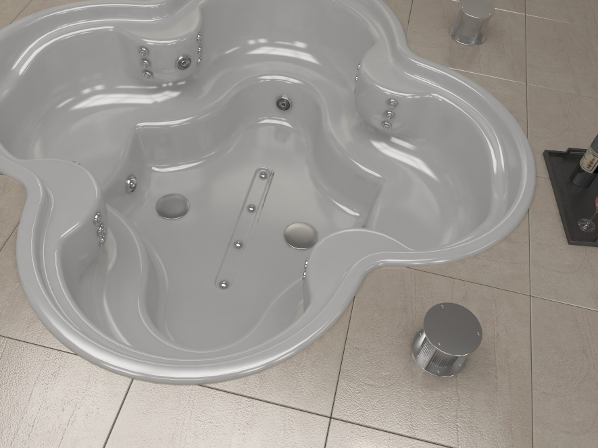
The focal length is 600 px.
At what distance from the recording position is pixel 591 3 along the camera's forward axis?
109 inches

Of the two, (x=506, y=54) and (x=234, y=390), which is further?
(x=506, y=54)

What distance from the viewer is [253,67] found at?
2.90 metres

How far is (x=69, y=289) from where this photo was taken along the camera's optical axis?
181 cm

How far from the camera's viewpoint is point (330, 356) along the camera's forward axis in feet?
5.15

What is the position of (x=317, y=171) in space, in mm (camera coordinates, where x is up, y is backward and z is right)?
(249, -2816, 86)

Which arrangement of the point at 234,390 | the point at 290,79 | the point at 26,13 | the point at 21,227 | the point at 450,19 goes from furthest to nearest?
the point at 290,79 > the point at 450,19 > the point at 26,13 > the point at 21,227 > the point at 234,390

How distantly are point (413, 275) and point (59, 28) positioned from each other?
172cm

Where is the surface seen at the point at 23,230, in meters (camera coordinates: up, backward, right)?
(-0.02, -1.72, -0.79)

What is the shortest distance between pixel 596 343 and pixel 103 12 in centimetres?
216

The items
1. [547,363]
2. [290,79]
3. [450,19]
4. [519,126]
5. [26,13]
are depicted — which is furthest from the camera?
[290,79]

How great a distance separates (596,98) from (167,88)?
1785 millimetres

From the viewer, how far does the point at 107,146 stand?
251 centimetres

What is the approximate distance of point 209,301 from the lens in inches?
93.4

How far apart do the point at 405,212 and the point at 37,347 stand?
1.46 m

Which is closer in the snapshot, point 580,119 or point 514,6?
point 580,119

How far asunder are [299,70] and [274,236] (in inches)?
34.2

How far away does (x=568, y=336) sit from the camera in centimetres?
166

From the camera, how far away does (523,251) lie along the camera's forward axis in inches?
72.3

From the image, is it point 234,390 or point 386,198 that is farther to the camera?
point 386,198

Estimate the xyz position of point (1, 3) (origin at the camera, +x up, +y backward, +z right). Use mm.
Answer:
(880, -2400, -1182)

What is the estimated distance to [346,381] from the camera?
60.3 inches

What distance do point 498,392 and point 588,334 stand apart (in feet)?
1.14
